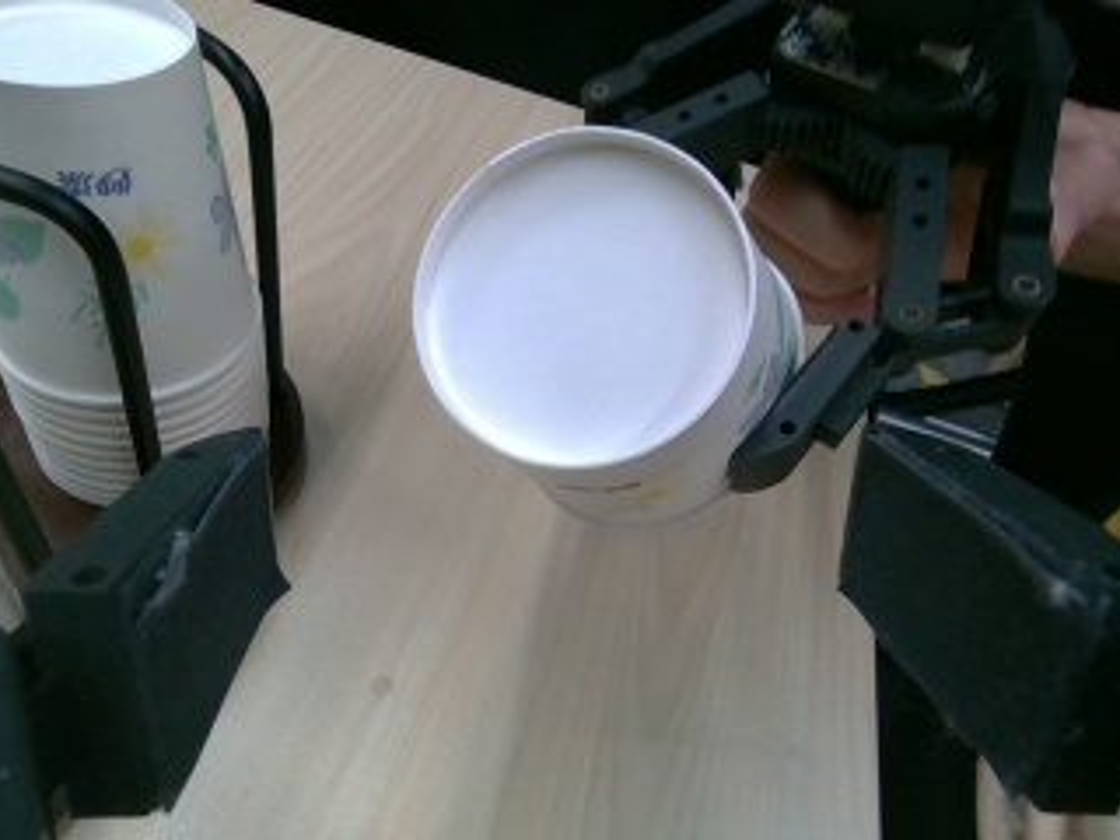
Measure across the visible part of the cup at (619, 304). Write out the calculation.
Actual size: about 5.1 cm
Endpoints: (502, 454), (716, 181)
Apparent size = sqrt((716 - 502)^2 + (454 - 181)^2) = 347 px
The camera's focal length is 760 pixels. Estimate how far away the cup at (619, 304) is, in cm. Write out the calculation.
Depth = focal length * actual size / apparent size = 760 * 5.1 / 347 = 11.2 cm
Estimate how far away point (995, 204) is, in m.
0.165
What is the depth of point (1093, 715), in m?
0.062
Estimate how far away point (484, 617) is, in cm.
24.4
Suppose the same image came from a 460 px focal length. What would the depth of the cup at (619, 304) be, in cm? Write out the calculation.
Depth = focal length * actual size / apparent size = 460 * 5.1 / 347 = 6.8 cm
